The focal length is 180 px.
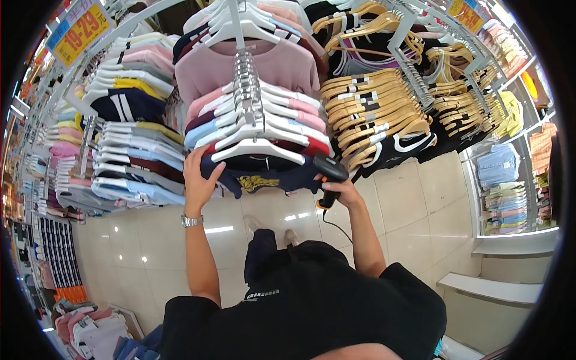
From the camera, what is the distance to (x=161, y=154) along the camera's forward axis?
526mm

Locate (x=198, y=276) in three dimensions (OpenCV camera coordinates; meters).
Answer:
(-0.207, 0.242, 0.375)

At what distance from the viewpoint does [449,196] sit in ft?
4.29

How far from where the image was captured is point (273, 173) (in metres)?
0.63

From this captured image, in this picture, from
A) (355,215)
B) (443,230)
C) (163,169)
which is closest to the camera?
(355,215)

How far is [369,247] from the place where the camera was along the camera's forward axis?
0.44 meters

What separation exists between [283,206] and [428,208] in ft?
4.72

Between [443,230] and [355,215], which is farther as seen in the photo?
[443,230]

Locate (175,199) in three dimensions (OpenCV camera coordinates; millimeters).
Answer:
(-361, 69, 549)

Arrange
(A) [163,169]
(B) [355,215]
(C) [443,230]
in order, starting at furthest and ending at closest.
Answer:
(C) [443,230], (A) [163,169], (B) [355,215]

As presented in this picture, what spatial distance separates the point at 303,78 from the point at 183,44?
15.15 inches

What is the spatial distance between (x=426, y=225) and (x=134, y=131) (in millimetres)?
2214

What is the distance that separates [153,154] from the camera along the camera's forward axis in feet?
1.65

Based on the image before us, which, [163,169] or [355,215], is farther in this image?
[163,169]

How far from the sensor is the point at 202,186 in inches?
16.18

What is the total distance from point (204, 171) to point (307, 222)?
47.66 inches

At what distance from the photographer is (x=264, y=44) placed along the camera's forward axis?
38.8 cm

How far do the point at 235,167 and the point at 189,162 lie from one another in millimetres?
201

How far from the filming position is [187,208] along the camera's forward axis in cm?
40.4

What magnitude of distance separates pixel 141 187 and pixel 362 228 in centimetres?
67.3

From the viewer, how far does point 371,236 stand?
0.45 m

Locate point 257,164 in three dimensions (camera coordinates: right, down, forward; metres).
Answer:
(-0.084, -0.047, 0.616)
